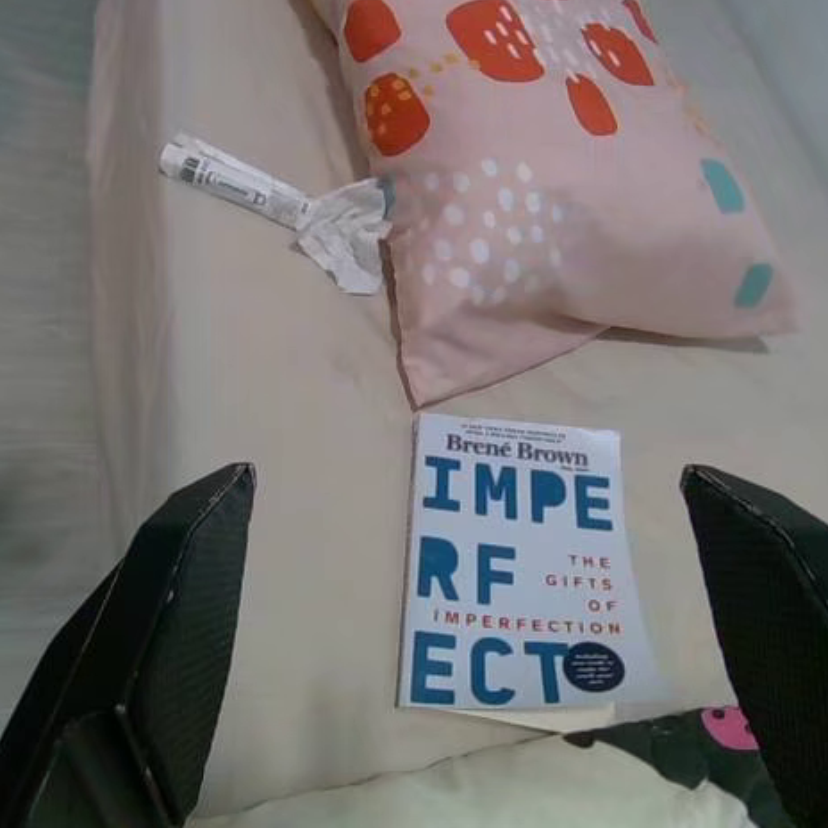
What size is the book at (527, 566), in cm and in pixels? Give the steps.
Real size ≈ 14.8 cm
Opposite edges: (407, 560), (631, 573)
Size in pixels = √((631 − 407)² + (573 − 560)²) = 224 px
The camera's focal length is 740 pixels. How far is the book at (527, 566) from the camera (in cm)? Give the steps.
Distance = focal length × real size ÷ size in pixels = 740 × 14.8 ÷ 224 = 48.9 cm
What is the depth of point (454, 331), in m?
0.546
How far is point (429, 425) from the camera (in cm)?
53.2
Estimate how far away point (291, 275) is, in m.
0.560
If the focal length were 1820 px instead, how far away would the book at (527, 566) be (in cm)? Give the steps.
Distance = focal length × real size ÷ size in pixels = 1820 × 14.8 ÷ 224 = 120.2 cm
